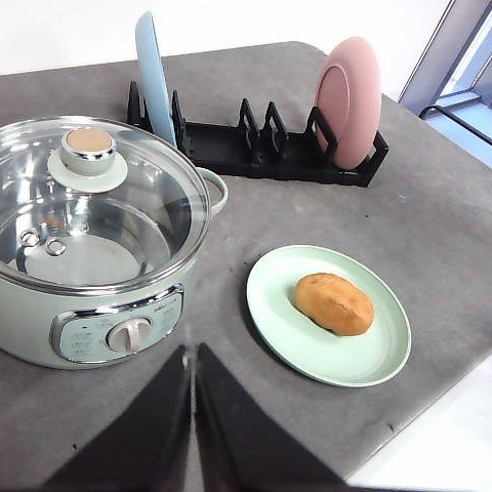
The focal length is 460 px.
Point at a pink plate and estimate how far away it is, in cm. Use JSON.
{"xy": [347, 100], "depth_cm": 67.7}
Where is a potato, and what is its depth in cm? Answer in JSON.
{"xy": [334, 303], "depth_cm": 53.3}
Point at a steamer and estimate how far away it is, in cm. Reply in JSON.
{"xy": [1, 308], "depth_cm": 38.8}
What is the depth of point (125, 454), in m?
0.06
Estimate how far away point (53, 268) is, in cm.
50.5
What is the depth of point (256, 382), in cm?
49.7
